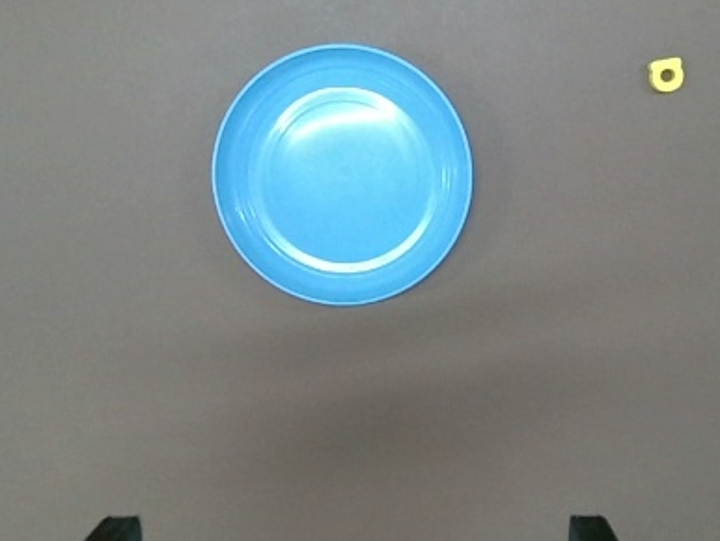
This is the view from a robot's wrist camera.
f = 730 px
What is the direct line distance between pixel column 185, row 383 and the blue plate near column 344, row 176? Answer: 216 millimetres.
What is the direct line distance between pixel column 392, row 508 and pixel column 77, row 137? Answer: 397 millimetres.
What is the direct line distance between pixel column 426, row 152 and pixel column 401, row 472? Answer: 269 millimetres.
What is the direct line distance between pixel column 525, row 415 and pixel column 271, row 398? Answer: 212 millimetres.
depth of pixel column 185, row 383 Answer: 606 millimetres.
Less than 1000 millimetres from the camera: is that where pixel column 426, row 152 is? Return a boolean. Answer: True
